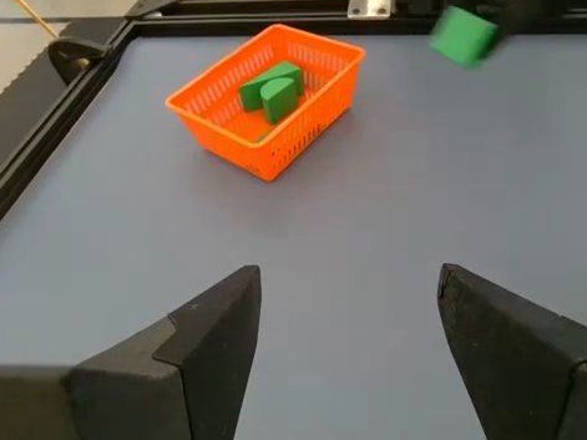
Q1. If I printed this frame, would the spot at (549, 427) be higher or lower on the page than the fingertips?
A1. lower

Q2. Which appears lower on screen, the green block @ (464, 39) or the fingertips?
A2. the fingertips

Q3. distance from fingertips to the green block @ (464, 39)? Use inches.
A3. ~9.4 in

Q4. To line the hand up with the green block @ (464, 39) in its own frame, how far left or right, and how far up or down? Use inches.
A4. 3.7 in to the right, 3.1 in up

